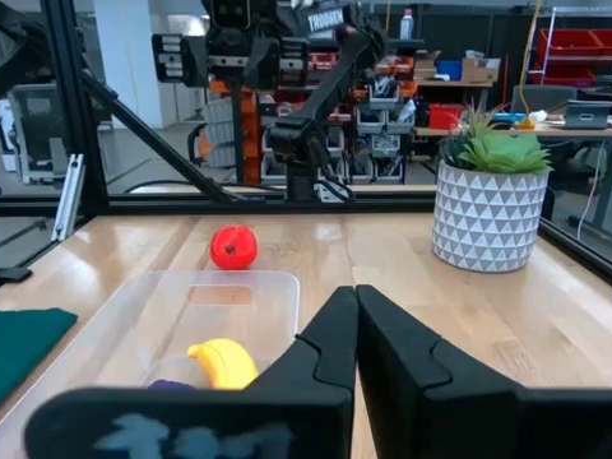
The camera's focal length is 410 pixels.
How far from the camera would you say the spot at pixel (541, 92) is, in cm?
Estimated at 252.3 centimeters.

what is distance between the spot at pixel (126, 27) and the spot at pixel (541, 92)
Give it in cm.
Best guess: 407.2 centimeters.

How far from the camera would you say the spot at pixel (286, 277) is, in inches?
The camera is 19.8 inches from the spot at pixel (286, 277).

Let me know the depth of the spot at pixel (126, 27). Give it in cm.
Roughly 440.3 centimeters from the viewpoint.

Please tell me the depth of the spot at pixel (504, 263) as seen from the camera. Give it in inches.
About 19.5 inches.

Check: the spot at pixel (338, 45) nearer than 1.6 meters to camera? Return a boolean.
True

